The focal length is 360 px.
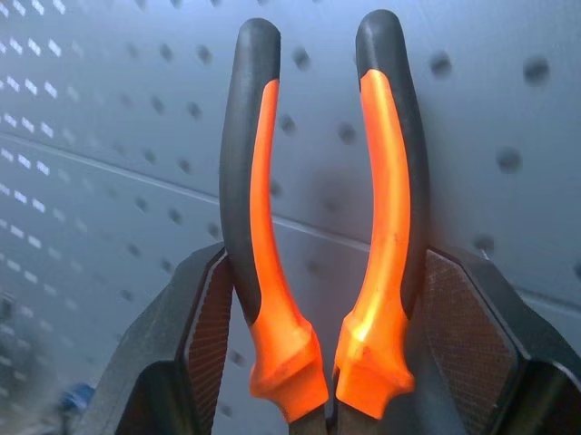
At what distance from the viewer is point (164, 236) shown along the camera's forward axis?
0.160 meters

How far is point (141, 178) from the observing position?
6.41 inches

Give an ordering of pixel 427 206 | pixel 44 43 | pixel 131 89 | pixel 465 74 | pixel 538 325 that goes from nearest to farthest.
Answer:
pixel 538 325 < pixel 427 206 < pixel 465 74 < pixel 131 89 < pixel 44 43

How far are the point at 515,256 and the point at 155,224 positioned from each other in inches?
5.45

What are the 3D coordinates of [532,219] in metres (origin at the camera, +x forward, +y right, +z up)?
(0.099, 0.069, -0.001)

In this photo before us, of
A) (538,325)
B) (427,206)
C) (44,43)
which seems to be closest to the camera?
(538,325)

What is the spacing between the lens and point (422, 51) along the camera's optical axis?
10.8 centimetres

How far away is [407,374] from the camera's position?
0.080 m

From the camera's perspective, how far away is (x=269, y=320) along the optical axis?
80 mm

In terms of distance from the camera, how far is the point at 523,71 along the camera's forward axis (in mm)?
97

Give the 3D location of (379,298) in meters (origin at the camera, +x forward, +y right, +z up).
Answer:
(0.079, 0.021, -0.018)

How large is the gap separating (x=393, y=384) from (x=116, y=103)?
6.44 inches

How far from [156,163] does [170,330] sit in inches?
4.34

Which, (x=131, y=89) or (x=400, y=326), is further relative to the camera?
(x=131, y=89)

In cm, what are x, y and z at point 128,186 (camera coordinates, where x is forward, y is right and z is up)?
(16.7, -7.4, 1.5)

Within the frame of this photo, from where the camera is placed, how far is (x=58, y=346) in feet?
0.667

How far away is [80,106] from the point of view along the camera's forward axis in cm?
18.0

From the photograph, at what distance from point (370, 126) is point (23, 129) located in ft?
0.707

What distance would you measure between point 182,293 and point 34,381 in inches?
8.48

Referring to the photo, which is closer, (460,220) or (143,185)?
(460,220)

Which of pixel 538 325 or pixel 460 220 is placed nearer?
pixel 538 325

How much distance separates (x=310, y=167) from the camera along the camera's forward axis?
0.415 ft

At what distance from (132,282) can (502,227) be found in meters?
0.155
